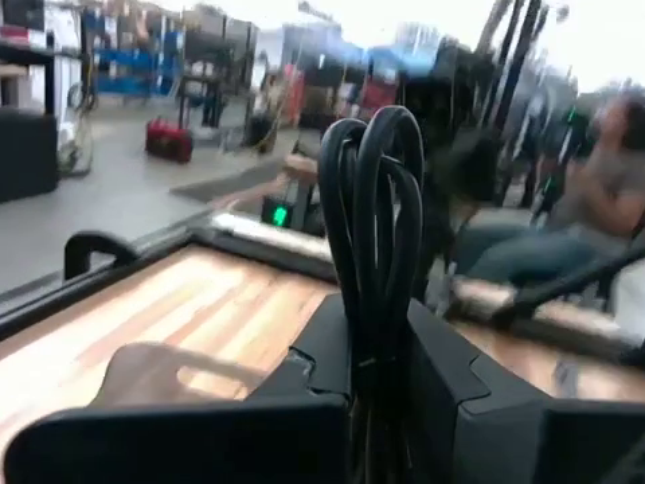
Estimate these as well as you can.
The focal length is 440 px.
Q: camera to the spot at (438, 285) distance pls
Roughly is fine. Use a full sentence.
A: The range from the camera to the spot at (438, 285) is 65 centimeters.
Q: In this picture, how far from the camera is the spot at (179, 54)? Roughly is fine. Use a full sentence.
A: The spot at (179, 54) is at a depth of 520 centimeters.
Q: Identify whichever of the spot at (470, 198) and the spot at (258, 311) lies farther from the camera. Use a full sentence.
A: In terms of distance to the camera, between the spot at (470, 198) and the spot at (258, 311) the larger belongs to the spot at (258, 311).
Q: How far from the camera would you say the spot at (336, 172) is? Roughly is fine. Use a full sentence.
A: The spot at (336, 172) is at a depth of 9 centimeters.
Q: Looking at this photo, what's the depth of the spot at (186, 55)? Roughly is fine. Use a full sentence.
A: The distance from the camera to the spot at (186, 55) comes out to 523 centimeters.
